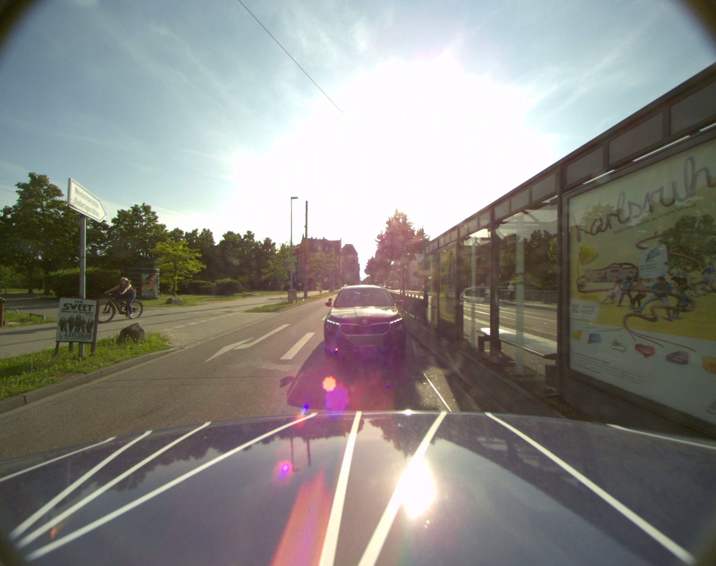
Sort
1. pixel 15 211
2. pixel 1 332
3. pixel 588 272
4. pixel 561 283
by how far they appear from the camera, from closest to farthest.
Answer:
pixel 588 272
pixel 561 283
pixel 1 332
pixel 15 211

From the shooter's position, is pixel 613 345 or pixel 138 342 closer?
pixel 613 345

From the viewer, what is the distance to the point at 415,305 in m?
9.37

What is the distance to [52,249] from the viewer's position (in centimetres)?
2789

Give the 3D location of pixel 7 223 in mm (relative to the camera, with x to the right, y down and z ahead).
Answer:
(-38846, -6906, 27736)

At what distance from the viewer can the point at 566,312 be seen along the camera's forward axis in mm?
2443

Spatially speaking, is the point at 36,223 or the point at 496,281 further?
the point at 36,223

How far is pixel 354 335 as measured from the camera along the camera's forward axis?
194 inches

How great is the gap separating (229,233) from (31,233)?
26.8 m

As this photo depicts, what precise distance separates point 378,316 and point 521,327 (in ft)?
9.32

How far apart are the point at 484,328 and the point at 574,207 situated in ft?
21.2

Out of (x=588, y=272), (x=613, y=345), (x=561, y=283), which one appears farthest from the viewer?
(x=561, y=283)

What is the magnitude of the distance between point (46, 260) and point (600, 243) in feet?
157

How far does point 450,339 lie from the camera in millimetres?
5700

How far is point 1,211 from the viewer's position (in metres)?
26.9

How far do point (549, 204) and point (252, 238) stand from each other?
58676 mm

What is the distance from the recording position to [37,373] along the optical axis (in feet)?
15.0

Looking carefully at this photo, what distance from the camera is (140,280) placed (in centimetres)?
1963

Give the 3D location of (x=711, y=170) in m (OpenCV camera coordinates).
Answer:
(2.07, -0.68, 1.48)

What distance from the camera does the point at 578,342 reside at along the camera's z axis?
2.36 meters

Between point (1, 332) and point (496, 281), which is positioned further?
point (1, 332)

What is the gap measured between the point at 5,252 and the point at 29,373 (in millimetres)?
46528

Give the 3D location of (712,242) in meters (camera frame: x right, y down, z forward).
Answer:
(2.09, -0.25, 1.49)
